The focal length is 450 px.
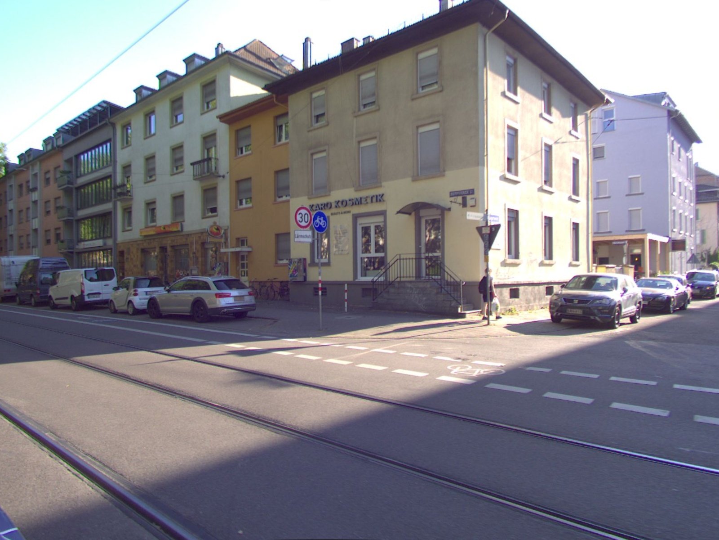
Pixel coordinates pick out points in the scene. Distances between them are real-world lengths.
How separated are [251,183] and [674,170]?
35.6 meters

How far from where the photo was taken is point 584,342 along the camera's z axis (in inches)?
390

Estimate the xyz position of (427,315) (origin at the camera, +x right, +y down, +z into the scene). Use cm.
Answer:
(210, 138, 1417)

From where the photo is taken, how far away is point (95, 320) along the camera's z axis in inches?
611

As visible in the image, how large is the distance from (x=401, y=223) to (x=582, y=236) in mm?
10719

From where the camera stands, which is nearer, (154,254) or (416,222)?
(416,222)

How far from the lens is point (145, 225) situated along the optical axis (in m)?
30.9

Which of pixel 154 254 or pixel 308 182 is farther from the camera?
pixel 154 254

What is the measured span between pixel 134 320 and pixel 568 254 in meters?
18.5

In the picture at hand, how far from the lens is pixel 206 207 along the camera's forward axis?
26466mm

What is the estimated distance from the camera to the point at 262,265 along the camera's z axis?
75.4 ft

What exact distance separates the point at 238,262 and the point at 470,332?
1622cm

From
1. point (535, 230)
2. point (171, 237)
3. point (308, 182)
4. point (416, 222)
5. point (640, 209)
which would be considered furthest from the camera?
point (640, 209)

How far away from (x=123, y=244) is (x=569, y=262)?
1167 inches

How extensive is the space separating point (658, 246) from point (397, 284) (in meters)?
27.9

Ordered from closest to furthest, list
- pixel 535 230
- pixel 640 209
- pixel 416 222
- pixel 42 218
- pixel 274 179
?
1. pixel 416 222
2. pixel 535 230
3. pixel 274 179
4. pixel 640 209
5. pixel 42 218

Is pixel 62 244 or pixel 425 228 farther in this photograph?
pixel 62 244

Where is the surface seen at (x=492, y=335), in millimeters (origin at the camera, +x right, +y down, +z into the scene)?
(3273, 1568, 11396)

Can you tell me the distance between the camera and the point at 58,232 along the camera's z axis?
136ft

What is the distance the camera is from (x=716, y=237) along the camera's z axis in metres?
59.6

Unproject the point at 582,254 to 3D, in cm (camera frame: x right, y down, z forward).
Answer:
(1066, -73, 2240)

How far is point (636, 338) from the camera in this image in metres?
10.5

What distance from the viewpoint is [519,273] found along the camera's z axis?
56.7ft
